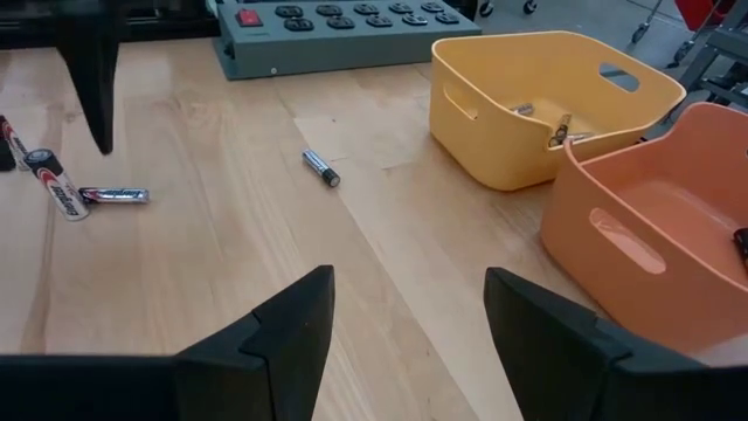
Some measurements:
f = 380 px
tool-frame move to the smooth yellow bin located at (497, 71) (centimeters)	11.2 right, 5.4 up, 31.4 forward
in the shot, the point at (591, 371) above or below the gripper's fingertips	below
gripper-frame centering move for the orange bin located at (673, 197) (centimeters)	25.4 right, 4.9 down
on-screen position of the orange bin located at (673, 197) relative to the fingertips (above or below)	above
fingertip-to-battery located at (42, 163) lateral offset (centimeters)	20.2 left
